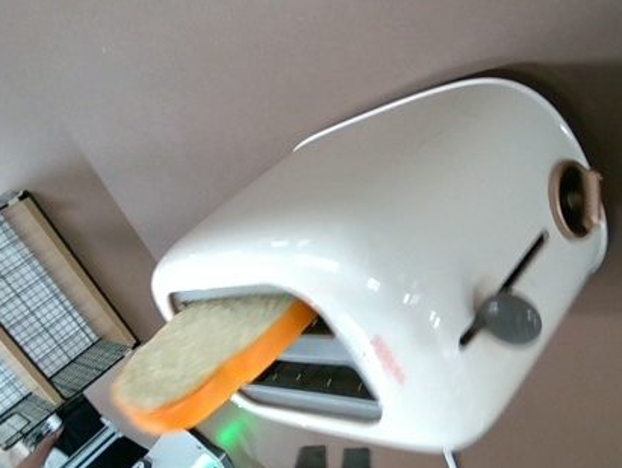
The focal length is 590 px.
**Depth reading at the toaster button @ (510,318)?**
20.9 cm.

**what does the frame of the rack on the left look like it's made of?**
Wood, with wire mesh

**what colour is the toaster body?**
The toaster body is white.

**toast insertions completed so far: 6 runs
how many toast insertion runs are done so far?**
6 runs are done so far.

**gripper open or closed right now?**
Slightly open

